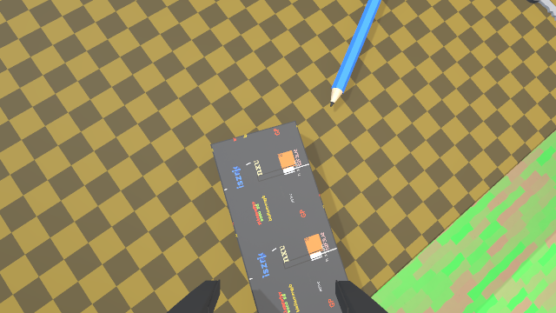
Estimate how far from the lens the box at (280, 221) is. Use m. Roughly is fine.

0.16 m

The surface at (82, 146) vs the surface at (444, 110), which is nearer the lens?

The surface at (82, 146)

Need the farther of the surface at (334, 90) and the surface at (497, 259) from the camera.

The surface at (497, 259)

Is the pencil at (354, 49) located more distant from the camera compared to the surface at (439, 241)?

No

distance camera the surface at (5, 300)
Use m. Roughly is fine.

0.16 m

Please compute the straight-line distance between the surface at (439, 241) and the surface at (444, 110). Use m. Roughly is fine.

0.85 m

